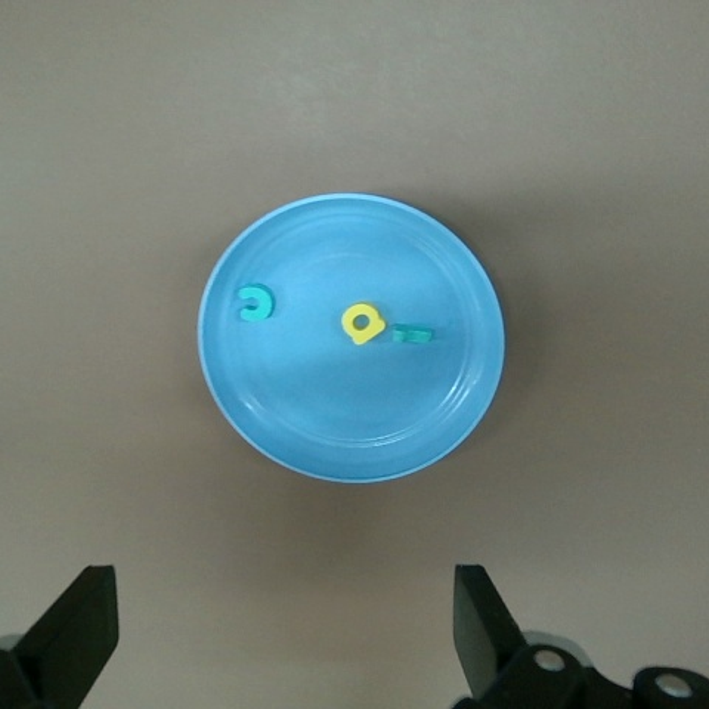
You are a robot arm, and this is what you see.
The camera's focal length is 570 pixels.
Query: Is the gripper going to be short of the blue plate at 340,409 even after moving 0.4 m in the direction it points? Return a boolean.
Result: False
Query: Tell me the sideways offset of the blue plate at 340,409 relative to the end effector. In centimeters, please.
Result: Right: 2.2 cm.
